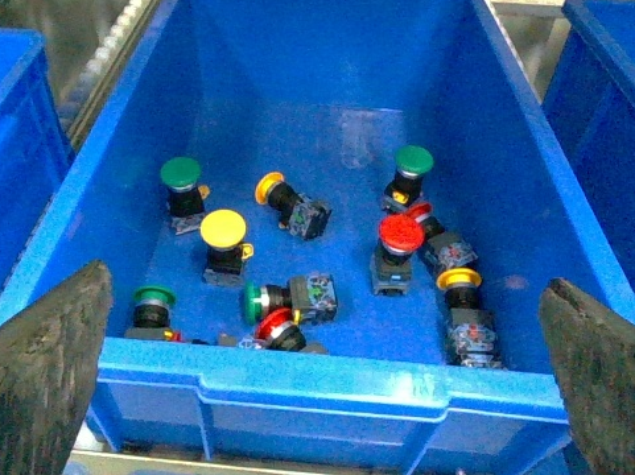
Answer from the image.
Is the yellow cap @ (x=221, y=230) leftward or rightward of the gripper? Left
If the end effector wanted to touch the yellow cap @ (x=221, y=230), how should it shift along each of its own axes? Left: 0.054 m; down: 0.200 m; forward: 0.284 m
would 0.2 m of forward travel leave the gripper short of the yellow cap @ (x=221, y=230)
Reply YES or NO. YES
